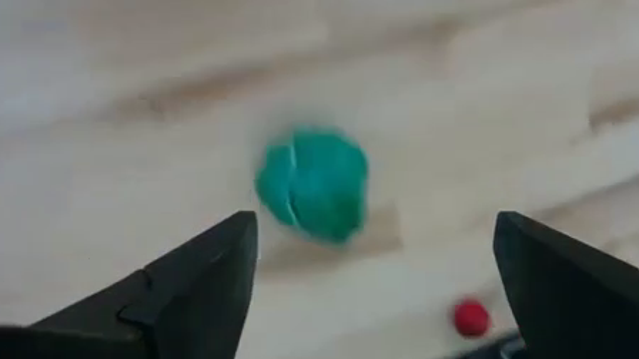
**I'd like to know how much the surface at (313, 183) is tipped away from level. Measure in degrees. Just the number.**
26

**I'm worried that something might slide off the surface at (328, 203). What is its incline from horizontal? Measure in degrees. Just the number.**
6

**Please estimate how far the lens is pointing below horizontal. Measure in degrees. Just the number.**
62

